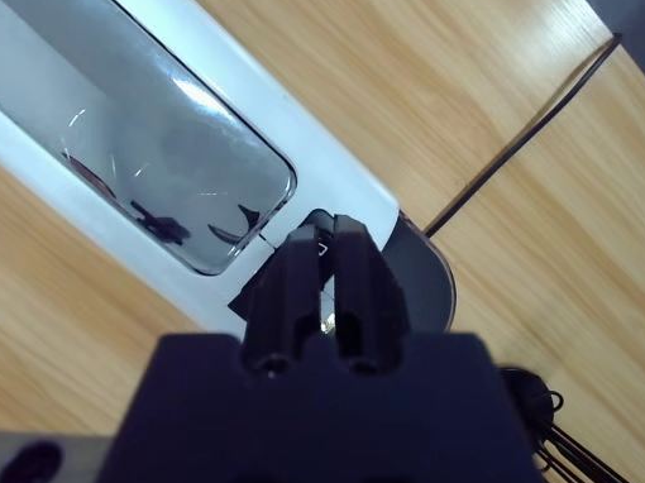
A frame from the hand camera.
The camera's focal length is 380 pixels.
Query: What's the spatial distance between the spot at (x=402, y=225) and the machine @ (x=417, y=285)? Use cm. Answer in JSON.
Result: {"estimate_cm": 3.2}
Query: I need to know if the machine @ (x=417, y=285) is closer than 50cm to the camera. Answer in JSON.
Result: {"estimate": true}
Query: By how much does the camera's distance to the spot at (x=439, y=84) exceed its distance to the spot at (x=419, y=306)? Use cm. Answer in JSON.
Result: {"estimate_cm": 16.1}
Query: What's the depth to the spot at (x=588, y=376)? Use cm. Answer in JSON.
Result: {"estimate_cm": 40.6}
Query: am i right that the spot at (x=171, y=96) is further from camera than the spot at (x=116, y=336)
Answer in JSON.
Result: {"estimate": false}
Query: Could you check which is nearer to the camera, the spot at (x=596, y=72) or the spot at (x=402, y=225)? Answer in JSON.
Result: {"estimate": "spot at (x=402, y=225)"}
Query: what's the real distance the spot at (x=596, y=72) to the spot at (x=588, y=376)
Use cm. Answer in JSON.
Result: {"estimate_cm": 31.6}
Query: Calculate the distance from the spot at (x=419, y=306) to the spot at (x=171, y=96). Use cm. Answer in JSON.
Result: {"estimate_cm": 14.6}
